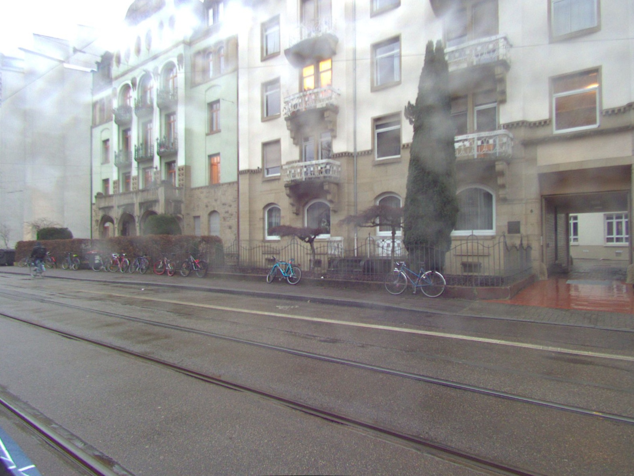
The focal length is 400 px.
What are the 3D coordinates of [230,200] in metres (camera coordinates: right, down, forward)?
(-5.51, -2.28, 24.88)

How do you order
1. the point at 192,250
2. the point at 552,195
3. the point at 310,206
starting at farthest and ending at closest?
the point at 310,206, the point at 192,250, the point at 552,195

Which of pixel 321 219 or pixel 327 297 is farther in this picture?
pixel 321 219

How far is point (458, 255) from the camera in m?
16.1

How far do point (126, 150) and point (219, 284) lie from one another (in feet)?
76.6

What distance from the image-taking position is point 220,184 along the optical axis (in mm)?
25476

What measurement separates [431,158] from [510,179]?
208 inches

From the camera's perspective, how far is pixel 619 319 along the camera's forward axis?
797cm

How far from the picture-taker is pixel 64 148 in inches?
1825

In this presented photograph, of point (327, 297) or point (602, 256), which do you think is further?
point (602, 256)

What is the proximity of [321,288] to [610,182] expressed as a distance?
10837mm

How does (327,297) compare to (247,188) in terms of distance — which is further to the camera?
(247,188)

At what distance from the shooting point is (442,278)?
1052 centimetres

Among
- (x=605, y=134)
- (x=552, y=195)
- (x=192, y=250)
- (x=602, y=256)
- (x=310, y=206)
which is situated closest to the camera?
(x=605, y=134)

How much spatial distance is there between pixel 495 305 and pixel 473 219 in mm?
7321

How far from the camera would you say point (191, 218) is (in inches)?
1073

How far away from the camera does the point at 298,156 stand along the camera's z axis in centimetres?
2132

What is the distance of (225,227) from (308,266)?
7.36 meters

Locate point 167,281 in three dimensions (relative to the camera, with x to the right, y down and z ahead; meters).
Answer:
(-6.13, 1.75, 16.03)

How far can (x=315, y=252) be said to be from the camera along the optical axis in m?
17.8

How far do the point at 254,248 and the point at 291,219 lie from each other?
3571 mm

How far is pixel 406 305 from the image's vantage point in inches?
394

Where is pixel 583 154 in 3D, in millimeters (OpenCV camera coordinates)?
(9209, -2827, 13909)
